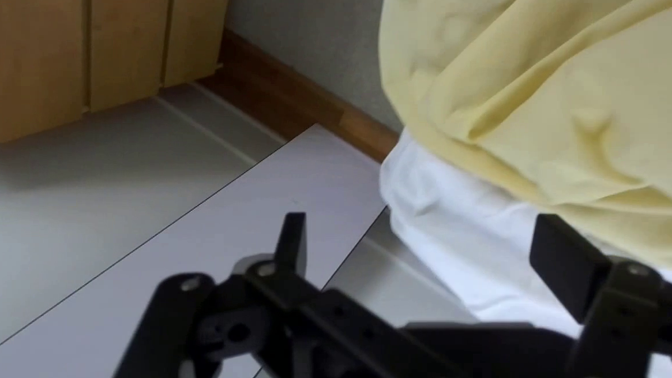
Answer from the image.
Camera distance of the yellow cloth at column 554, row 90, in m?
0.292 m.
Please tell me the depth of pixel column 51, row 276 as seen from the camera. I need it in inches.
It's about 31.0 in away.
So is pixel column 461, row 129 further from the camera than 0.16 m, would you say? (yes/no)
yes
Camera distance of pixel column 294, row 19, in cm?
I'd say 121.8 cm.
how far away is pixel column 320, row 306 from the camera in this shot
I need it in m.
Roughly 0.093 m from the viewpoint.
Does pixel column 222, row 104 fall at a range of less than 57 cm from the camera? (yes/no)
no
